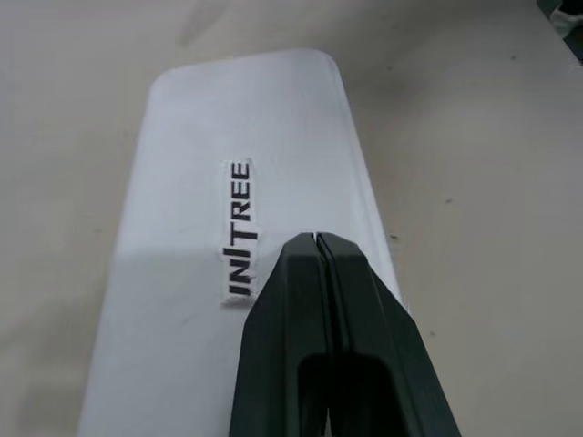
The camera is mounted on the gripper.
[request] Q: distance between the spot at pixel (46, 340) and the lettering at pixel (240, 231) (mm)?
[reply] 81
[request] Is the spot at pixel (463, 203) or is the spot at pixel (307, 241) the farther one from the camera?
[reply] spot at pixel (463, 203)
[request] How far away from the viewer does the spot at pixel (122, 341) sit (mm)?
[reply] 95
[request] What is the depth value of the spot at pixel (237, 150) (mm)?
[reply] 123
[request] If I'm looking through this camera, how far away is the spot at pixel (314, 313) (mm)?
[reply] 63
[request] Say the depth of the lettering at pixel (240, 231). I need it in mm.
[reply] 105
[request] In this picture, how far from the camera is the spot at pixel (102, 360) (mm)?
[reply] 95
